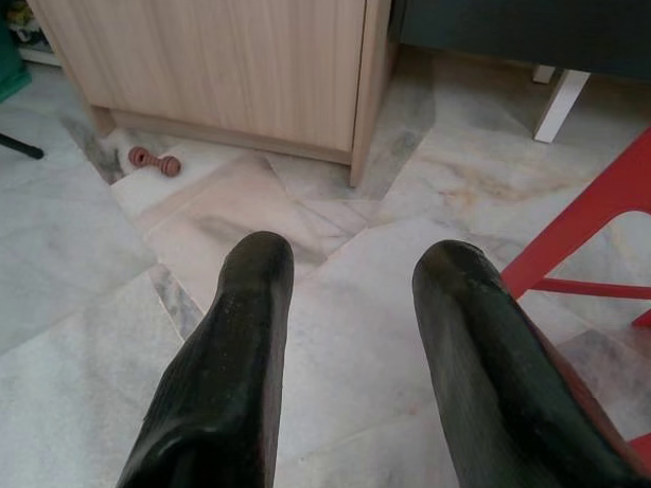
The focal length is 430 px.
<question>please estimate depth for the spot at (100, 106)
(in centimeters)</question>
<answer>85.5 cm, roughly.</answer>
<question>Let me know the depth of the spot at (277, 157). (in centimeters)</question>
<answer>Close to 89.6 cm.</answer>
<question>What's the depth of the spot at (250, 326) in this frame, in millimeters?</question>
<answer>Somewhere near 66 mm.</answer>
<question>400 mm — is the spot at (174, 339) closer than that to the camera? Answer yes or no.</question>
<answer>No.</answer>
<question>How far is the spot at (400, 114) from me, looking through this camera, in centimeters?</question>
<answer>It's about 98.9 cm away.</answer>
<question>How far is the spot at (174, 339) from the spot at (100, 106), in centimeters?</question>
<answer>Close to 51.6 cm.</answer>
